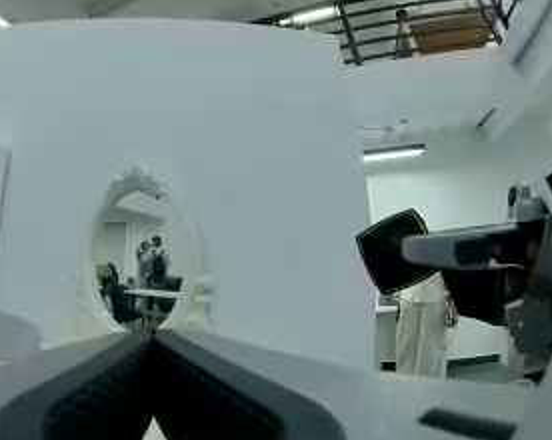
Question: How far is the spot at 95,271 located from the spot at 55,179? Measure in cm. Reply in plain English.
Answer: Going straight from the spot at 95,271 to the spot at 55,179 covers 56.9cm.

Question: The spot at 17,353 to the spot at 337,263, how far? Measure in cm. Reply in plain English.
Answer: A string stretched from the spot at 17,353 to the spot at 337,263 would measure 145.2cm.

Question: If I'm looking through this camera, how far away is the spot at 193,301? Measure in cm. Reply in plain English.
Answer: The spot at 193,301 sits 99.6cm from the camera.

